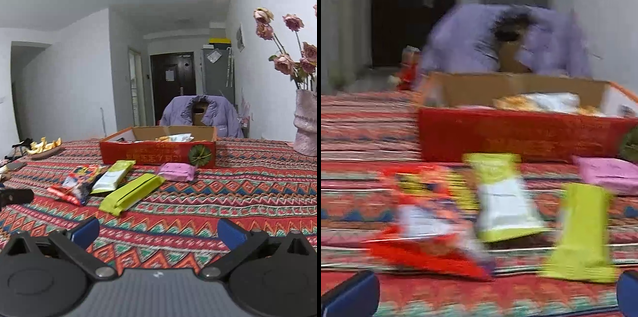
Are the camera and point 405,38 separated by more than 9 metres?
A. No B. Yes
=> A
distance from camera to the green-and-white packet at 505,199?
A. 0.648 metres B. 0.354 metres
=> B
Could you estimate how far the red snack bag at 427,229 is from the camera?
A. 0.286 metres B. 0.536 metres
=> A
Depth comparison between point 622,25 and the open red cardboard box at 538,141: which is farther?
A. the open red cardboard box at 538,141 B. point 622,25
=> B
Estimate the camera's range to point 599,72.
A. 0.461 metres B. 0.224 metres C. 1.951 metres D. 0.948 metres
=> C
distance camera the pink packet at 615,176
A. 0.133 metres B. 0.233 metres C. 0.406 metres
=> C
